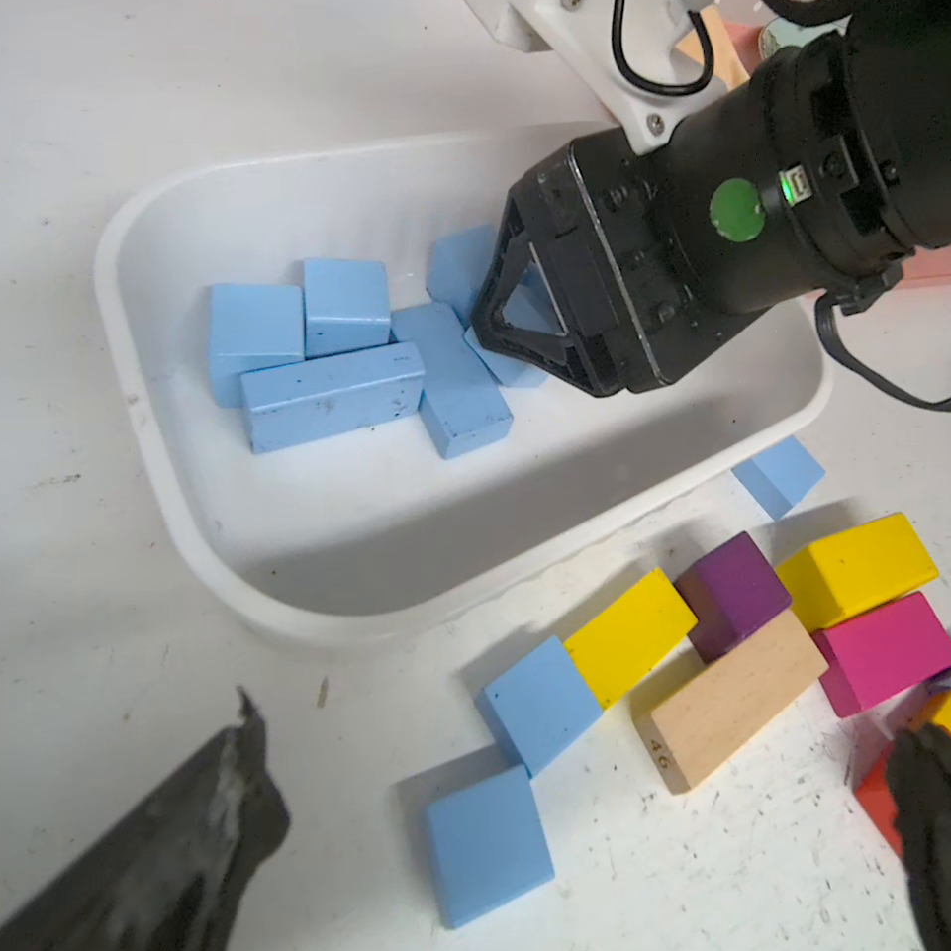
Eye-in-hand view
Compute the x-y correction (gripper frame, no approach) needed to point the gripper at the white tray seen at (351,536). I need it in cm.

Aligning the claw with the white tray seen at (351,536) in the gripper frame takes 7.8 cm left and 6.4 cm down.

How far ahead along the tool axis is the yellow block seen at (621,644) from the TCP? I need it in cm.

About 10.6 cm, forward only.

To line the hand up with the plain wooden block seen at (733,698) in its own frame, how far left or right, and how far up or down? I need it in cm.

To center the plain wooden block seen at (733,698) on the tool axis, the gripper moves 5.6 cm right and 11.0 cm down.

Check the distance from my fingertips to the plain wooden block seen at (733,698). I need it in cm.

The plain wooden block seen at (733,698) is 15.8 cm away.

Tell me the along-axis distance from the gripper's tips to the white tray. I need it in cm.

Estimated 12.2 cm.

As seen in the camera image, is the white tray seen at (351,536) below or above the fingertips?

In the camera image, the white tray seen at (351,536) is above the fingertips.

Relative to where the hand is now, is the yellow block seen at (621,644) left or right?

Pretty sure it's right.

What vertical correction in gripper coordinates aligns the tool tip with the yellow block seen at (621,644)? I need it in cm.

The TCP, moving up or down in the gripper's own frame to center on the yellow block seen at (621,644), needs to go 9.4 cm down.

